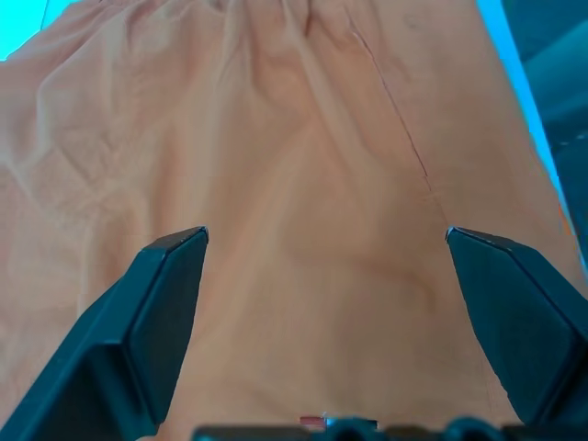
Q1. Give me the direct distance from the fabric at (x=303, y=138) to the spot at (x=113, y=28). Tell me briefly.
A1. That's roughly 0.151 m.

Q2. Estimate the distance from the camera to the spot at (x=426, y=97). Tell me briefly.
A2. About 0.177 m from the camera.

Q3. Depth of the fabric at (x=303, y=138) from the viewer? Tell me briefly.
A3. The depth is 0.192 m.

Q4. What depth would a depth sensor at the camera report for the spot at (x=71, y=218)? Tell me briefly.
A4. It's about 0.214 m away.

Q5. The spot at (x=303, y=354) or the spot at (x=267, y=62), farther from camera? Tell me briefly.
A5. The spot at (x=267, y=62) sits farther back.

